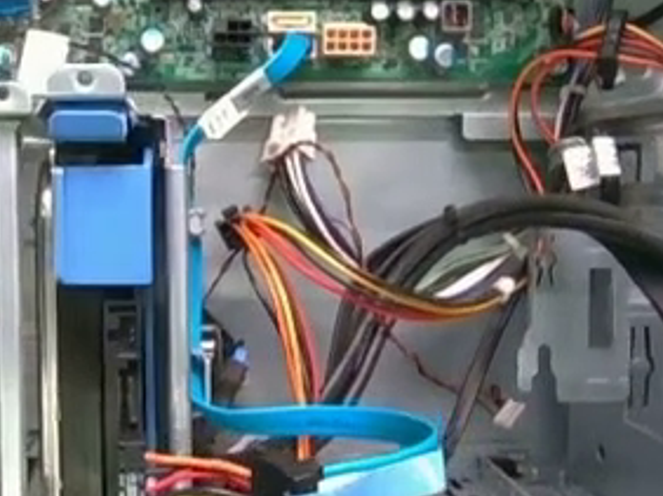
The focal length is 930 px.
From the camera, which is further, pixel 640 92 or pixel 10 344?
pixel 640 92

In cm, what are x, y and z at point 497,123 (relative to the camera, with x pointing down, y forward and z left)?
(-4.8, 37.0, -6.2)

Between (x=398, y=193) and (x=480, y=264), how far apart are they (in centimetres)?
4.1

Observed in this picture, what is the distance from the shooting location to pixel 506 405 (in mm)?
381

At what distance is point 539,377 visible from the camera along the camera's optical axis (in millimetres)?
333

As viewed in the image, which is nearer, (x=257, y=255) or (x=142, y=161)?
(x=142, y=161)

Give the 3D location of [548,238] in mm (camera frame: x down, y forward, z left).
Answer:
(-3, 327, -71)

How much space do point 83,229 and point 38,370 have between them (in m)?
0.037

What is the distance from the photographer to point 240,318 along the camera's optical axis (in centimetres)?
36.5

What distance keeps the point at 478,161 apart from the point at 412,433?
16.7cm

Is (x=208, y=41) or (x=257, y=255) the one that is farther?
(x=208, y=41)

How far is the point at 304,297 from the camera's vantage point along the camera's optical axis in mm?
367

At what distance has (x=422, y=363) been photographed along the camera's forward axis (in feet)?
1.256

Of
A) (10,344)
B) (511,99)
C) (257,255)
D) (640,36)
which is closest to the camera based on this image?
(10,344)

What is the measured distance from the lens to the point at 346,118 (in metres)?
0.365

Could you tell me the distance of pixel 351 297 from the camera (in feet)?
0.966

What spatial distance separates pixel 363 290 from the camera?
0.959 ft

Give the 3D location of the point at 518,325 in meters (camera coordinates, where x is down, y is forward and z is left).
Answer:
(0.030, 0.385, -0.072)

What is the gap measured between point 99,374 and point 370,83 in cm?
19.1

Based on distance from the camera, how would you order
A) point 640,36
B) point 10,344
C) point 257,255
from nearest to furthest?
point 10,344 → point 257,255 → point 640,36

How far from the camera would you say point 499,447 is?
392mm

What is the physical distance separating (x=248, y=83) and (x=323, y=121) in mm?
70

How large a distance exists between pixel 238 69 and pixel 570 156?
121 millimetres
